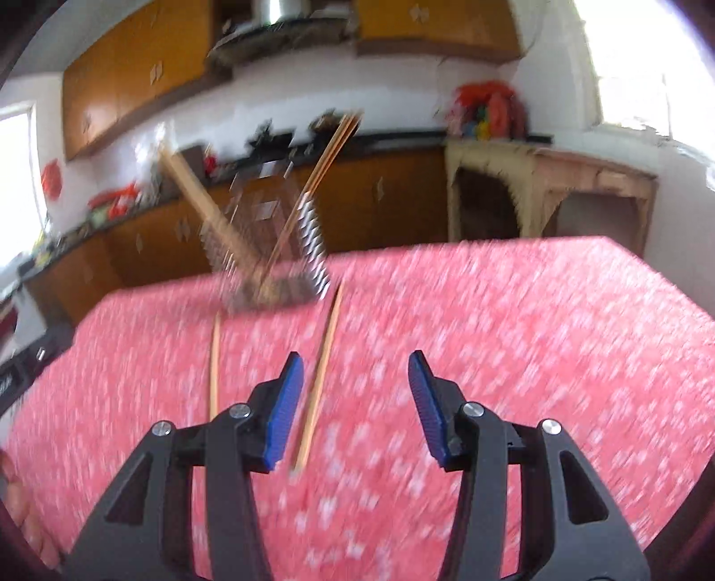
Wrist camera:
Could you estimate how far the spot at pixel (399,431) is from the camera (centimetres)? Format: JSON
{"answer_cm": 18.3}

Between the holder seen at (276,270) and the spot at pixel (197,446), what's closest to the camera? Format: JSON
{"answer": "spot at pixel (197,446)"}

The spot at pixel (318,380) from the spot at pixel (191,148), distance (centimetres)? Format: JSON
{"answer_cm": 210.0}

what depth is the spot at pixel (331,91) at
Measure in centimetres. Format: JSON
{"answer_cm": 151.2}

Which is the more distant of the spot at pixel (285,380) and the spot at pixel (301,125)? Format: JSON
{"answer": "spot at pixel (301,125)"}

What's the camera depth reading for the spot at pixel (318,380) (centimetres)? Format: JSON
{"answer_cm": 23.5}

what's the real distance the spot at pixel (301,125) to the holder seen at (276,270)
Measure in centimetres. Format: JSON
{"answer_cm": 173.5}

